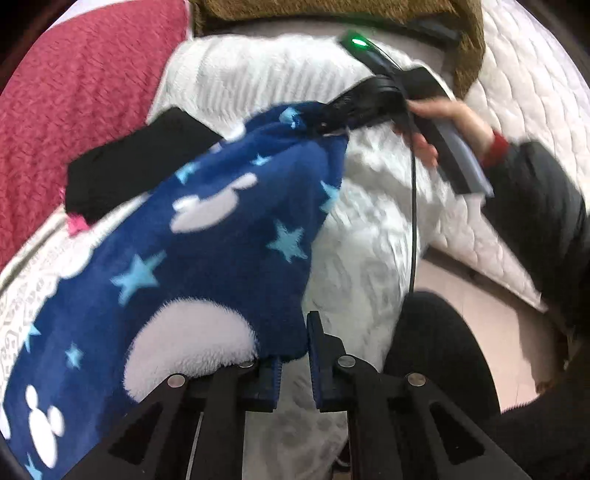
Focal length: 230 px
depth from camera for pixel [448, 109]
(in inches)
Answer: Estimated at 5.6 inches.
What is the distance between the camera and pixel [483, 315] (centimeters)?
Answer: 66.2 centimeters or so.
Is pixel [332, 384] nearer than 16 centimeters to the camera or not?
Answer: yes
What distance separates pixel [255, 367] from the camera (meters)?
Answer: The camera is 0.076 meters from pixel [255, 367].
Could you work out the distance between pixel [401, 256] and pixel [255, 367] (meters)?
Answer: I get 0.186 meters.
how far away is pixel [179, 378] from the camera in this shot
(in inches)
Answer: The depth is 2.5 inches.
